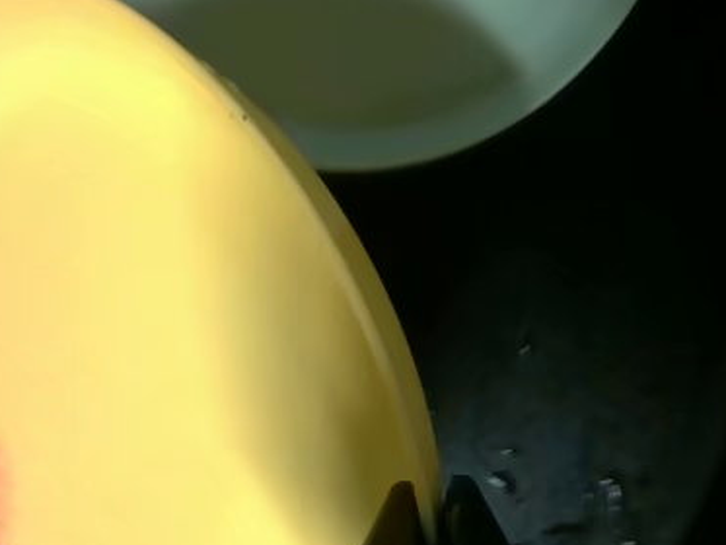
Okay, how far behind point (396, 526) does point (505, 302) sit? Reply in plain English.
12.1 cm behind.
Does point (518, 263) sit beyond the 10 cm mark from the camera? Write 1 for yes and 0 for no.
1
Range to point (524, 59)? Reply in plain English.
Depth: 19.0 cm.
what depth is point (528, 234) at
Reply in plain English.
About 19.6 cm from the camera.
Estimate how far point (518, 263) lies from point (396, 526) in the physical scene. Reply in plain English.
Straight line: 13.3 cm.
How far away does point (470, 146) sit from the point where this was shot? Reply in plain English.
19.8 cm, roughly.
